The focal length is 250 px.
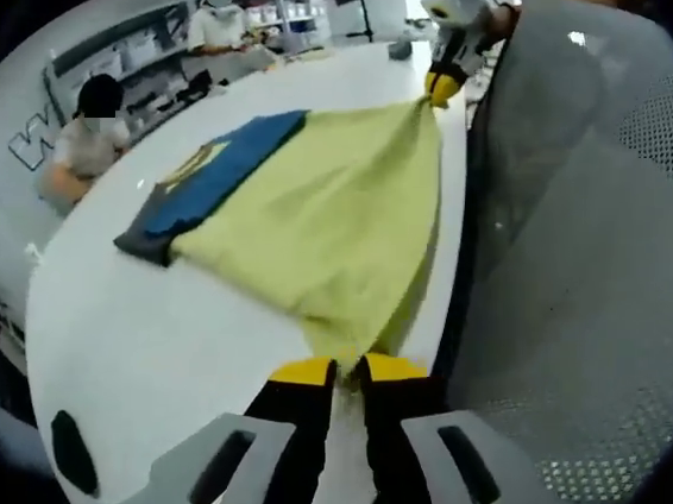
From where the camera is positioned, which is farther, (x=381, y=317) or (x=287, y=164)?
(x=287, y=164)

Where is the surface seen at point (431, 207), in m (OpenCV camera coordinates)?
(0.079, -0.037, 0.201)

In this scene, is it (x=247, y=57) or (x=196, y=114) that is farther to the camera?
(x=247, y=57)

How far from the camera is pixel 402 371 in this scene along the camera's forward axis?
9.0 centimetres

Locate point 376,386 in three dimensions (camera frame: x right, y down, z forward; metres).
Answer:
(0.014, 0.049, 0.081)

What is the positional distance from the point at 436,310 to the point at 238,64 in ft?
5.755

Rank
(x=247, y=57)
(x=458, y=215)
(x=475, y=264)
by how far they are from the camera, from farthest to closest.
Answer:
1. (x=247, y=57)
2. (x=458, y=215)
3. (x=475, y=264)

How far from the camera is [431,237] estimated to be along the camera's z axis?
18.8 cm

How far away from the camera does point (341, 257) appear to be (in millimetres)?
186

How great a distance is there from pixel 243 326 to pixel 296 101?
513mm

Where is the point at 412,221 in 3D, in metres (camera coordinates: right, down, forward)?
(0.061, -0.024, 0.197)

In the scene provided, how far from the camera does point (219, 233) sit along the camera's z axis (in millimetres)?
227

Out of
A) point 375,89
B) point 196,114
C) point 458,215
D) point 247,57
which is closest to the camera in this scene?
point 458,215

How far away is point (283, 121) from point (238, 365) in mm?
366

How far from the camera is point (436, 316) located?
0.488 feet

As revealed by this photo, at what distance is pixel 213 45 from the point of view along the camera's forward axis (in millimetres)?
996

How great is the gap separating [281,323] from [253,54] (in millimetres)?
1751

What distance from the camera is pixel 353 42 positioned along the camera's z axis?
165.5cm

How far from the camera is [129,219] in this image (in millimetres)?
319

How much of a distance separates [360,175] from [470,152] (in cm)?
14.8

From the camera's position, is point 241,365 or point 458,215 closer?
point 241,365

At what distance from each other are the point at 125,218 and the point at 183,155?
0.190m

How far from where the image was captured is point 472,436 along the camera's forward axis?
47 millimetres
